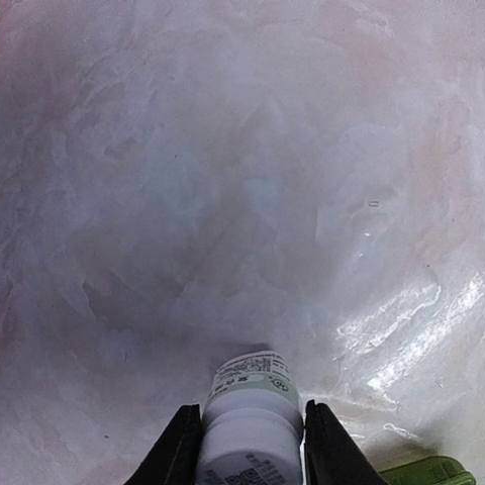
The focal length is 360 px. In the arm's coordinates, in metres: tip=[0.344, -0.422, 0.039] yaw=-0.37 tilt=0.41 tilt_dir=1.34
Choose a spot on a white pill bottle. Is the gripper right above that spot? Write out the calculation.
White pill bottle: pixel (253, 423)
Spot straight below the gripper: (252, 419)
Gap right in the image ≈ 0.001 m
Gap up in the image ≈ 0.009 m
Image right, in the arm's axes = (cos(yaw), sin(yaw)) = (cos(-0.37), sin(-0.37)) = (0.932, -0.362)
Image up, in the arm's axes = (-sin(yaw), cos(yaw)) = (0.362, 0.932)
Move = gap right · image right + gap up · image up = 0.001 · (0.932, -0.362) + 0.009 · (0.362, 0.932) = (0.004, 0.008) m
Target = tip + move = (0.344, -0.422) + (0.004, 0.008) = (0.348, -0.414) m
Length of the move = √(0.004² + 0.008²) = 0.009 m
Lined up (within 0.02 m)? 0.009 < 0.02, so yes
